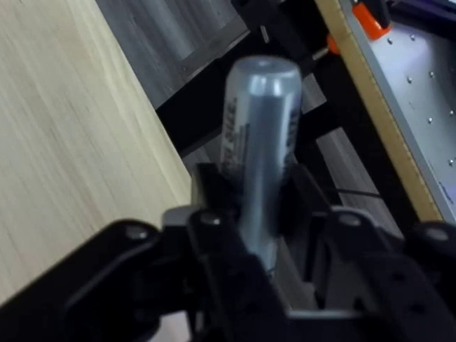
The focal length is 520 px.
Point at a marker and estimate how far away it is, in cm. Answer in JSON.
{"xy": [262, 98], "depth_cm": 14.3}
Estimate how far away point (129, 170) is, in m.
0.296
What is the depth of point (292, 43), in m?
0.512
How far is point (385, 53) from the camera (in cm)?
45.6
